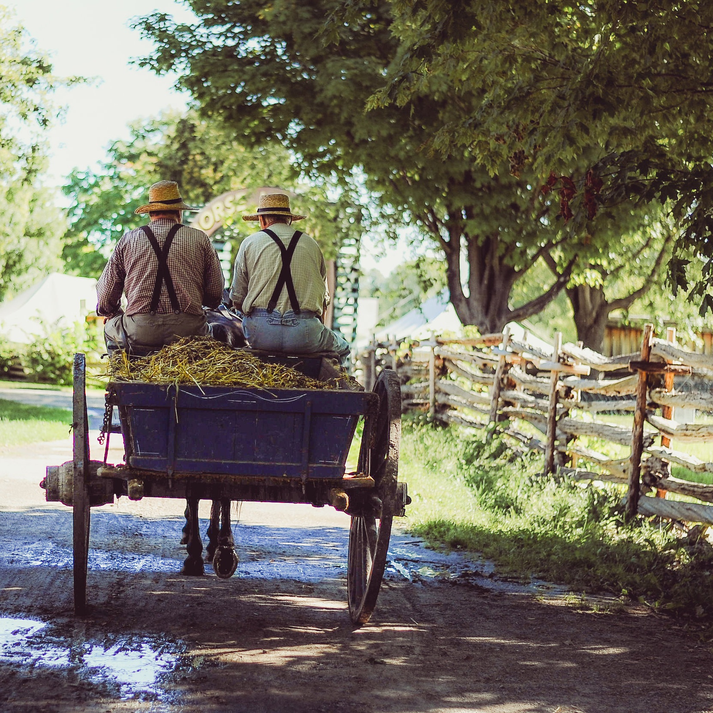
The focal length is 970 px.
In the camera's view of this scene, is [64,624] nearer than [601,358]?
Yes

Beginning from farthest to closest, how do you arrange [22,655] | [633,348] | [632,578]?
[633,348], [632,578], [22,655]

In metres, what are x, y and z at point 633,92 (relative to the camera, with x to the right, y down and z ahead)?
(2.07, -1.98, 7.28)

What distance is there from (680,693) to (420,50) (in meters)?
4.59

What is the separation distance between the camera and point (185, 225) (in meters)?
6.05

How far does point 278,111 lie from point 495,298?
6.40 meters

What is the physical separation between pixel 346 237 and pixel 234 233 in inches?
203

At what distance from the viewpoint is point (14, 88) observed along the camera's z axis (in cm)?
1702

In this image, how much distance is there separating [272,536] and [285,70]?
41.5 ft

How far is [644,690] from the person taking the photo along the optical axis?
4801 millimetres

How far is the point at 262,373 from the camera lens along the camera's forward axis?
5.39m

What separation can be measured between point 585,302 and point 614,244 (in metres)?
12.5

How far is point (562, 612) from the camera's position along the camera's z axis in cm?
631

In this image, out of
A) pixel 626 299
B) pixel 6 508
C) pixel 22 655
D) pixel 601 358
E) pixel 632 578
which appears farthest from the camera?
pixel 626 299

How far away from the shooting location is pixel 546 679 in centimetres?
489

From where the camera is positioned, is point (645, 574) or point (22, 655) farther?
point (645, 574)

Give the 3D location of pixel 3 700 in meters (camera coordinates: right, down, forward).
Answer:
(-1.49, 1.46, 4.11)

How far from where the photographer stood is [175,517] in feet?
29.4

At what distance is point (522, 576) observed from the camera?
23.8 feet

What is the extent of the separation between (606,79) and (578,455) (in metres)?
5.03

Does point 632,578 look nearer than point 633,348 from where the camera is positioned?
Yes

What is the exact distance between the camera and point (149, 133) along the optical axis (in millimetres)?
44688

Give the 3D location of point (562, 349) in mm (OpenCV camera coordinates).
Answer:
(2473, -80, 11664)
